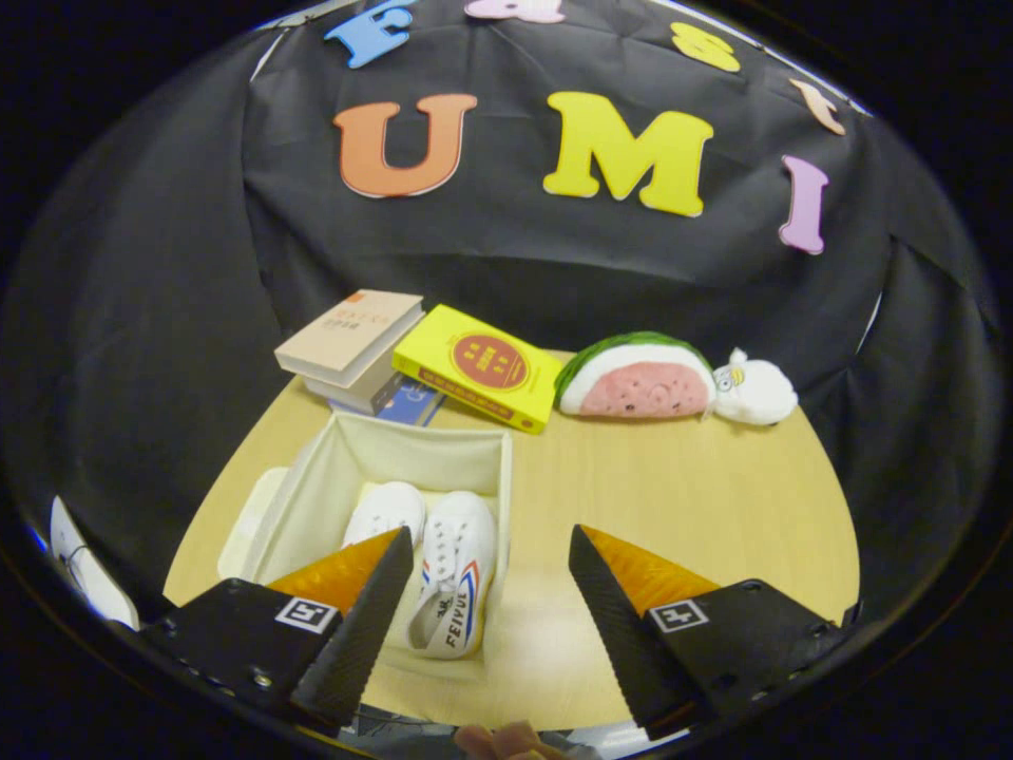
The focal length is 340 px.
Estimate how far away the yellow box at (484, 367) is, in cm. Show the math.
Real span ~ 27.3 cm
Opposite edges: (409, 332), (552, 400)
Span in pixels = sqrt((552 - 409)**2 + (400 - 332)**2) = 158 px
Depth = focal length * real span / span in pixels = 340 * 27.3 / 158 = 58.7 cm
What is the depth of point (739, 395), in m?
0.525
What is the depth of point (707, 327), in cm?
70.8
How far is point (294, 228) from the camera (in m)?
0.641
